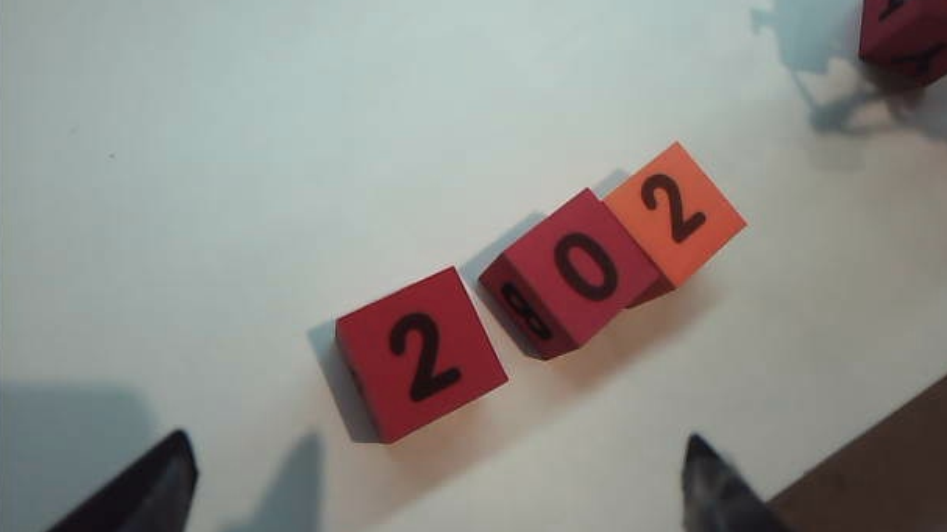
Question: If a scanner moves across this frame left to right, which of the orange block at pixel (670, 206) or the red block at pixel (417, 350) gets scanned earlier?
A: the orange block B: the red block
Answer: B: the red block

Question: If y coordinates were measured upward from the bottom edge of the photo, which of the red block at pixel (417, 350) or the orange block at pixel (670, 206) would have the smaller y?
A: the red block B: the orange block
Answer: A: the red block

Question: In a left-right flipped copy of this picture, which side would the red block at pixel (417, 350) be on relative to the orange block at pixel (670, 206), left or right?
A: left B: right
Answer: B: right

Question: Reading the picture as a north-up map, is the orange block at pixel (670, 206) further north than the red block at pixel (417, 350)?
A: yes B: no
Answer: A: yes

